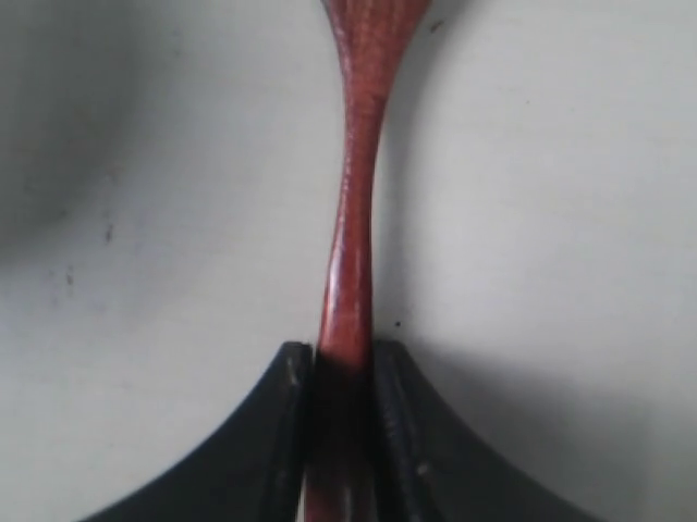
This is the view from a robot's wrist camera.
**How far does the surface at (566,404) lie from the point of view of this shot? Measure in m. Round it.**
That's 0.13 metres.

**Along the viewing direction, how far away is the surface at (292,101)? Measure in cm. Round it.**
13 centimetres or so.

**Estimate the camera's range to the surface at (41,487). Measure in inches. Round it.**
About 5 inches from the camera.

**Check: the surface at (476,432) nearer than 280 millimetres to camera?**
Yep.

